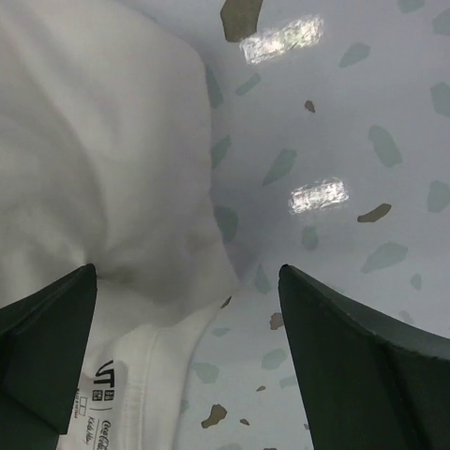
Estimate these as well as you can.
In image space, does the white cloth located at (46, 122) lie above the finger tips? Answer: yes
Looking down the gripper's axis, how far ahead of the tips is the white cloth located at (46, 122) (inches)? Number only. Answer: 1.7
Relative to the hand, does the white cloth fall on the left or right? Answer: left
